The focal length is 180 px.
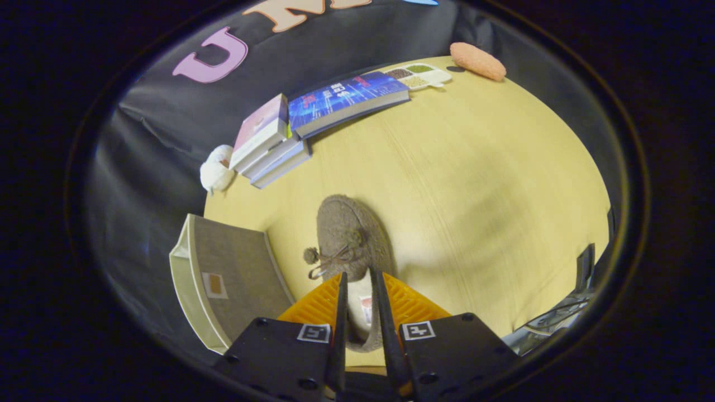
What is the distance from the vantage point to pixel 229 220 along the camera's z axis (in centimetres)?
41.8

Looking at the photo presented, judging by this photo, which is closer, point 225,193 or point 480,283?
point 480,283

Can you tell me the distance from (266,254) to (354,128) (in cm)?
34.2

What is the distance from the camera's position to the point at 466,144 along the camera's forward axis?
25.0 centimetres

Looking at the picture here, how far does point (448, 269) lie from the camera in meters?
0.190

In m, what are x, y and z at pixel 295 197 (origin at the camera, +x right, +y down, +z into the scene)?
(-0.132, -0.024, 0.342)

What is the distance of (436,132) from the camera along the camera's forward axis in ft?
0.928

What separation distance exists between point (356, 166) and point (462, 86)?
0.386 metres

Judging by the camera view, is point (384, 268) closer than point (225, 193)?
Yes

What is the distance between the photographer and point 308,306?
9.2 centimetres

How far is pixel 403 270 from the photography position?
0.691ft

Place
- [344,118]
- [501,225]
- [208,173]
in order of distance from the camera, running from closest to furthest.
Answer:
[501,225] → [344,118] → [208,173]

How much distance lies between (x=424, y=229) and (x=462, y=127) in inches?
8.97

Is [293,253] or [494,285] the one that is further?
[293,253]

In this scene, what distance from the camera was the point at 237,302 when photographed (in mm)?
160

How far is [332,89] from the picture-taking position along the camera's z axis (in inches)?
14.55

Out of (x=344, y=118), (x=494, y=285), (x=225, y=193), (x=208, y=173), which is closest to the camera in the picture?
(x=494, y=285)

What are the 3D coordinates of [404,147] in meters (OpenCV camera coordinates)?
(0.071, -0.119, 0.292)

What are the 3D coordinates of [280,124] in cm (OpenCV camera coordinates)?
(-17.3, -20.3, 31.9)

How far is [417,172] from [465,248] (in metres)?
0.143

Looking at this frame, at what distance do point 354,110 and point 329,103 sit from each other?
0.215ft

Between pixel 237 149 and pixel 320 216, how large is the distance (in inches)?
12.98

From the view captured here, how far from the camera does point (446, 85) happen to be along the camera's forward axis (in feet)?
1.086
